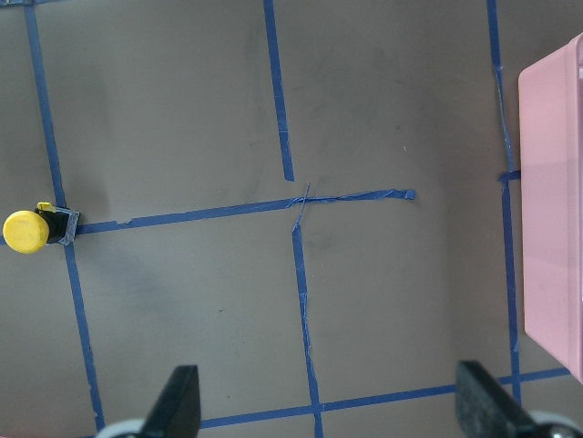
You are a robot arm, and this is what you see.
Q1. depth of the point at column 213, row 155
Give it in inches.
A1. about 17.6 inches

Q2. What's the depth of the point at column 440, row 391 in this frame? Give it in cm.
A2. about 48.2 centimetres

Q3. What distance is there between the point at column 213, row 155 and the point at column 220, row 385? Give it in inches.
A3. about 10.0 inches

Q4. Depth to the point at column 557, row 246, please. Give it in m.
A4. about 0.403 metres

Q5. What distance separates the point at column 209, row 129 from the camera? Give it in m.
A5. about 0.444 metres

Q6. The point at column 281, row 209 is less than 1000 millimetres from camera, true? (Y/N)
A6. Y

